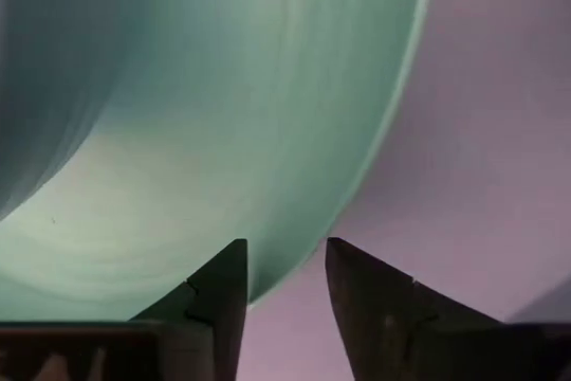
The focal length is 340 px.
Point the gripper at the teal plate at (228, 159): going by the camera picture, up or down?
Shift up.
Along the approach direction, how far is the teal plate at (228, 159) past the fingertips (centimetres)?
Estimated 2.1 cm.
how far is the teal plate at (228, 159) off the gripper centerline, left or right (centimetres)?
It's 1.9 cm left.
